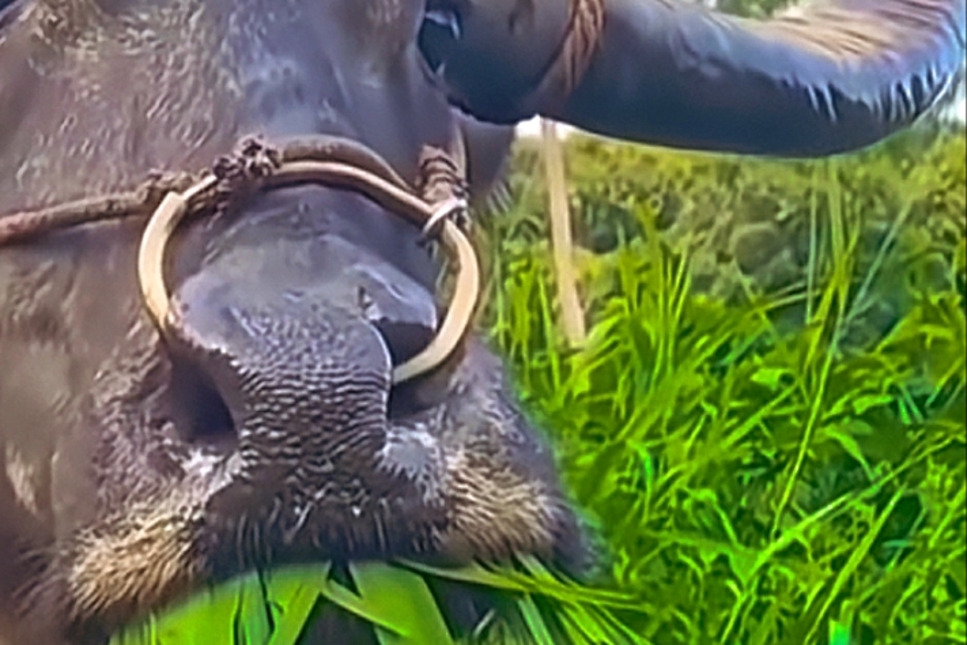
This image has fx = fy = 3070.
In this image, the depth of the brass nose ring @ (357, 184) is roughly 1.48 meters.
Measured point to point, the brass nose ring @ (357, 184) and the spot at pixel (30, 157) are 0.16 meters apart.
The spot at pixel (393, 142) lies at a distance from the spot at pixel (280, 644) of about 0.26 meters.
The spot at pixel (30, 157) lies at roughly 1.49 meters from the camera.
